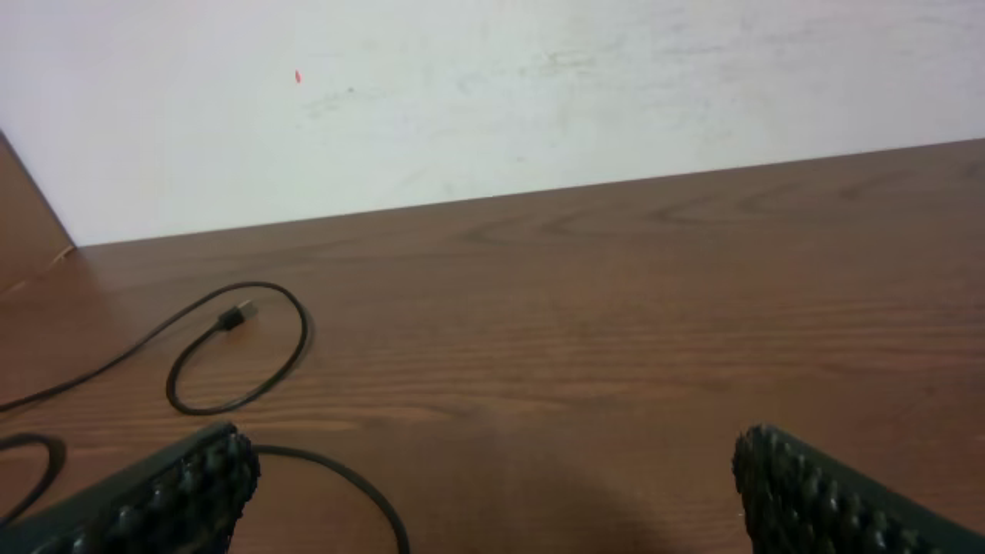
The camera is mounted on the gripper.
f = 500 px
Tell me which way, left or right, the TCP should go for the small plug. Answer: With the gripper as reference, the small plug sits to the left.
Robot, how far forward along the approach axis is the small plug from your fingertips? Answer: The along-axis distance from the fingertips to the small plug works out to 31.6 centimetres.
